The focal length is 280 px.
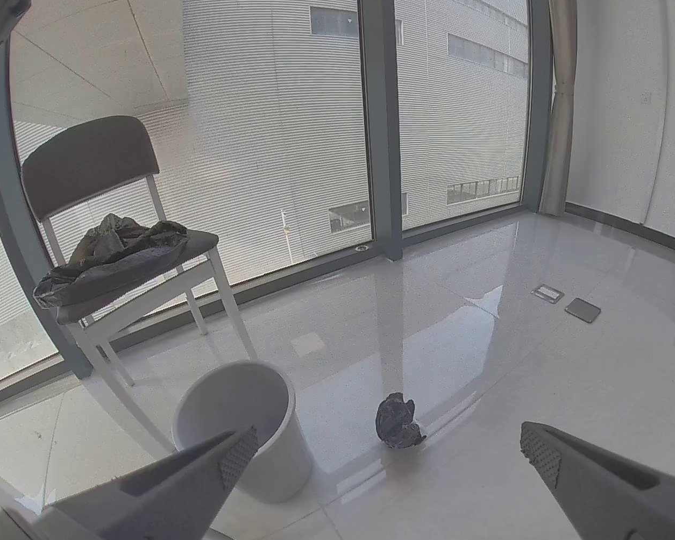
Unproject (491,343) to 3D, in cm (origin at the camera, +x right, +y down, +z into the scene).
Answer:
(48.5, 23.1, 77.9)

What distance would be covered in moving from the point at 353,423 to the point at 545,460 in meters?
0.646

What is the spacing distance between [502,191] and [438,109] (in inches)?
36.03

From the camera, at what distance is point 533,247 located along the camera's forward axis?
4.439ft

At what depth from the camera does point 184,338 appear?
3.344ft

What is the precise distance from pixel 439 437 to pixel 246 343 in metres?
0.561

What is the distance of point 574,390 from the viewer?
1.801 feet

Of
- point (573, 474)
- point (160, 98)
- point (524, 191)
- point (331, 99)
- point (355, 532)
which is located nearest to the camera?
point (573, 474)

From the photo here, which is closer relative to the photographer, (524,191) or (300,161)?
(300,161)

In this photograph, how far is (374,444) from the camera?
0.564m

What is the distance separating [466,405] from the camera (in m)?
0.605

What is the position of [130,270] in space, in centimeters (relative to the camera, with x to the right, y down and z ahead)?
(-39.6, -0.5, 48.0)

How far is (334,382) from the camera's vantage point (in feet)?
2.462

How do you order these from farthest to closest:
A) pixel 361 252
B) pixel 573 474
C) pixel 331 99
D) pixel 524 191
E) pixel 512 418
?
1. pixel 524 191
2. pixel 361 252
3. pixel 331 99
4. pixel 512 418
5. pixel 573 474

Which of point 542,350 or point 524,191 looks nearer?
point 542,350

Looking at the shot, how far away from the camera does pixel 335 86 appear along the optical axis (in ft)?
3.660

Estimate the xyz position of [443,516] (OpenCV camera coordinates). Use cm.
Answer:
(18.6, 47.3, 38.8)

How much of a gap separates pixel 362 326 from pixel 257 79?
3.363 ft

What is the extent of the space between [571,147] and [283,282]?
2.241m

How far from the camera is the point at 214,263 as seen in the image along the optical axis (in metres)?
0.647

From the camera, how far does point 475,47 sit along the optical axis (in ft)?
4.296

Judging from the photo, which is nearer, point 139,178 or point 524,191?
point 139,178

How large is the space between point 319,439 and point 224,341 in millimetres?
551
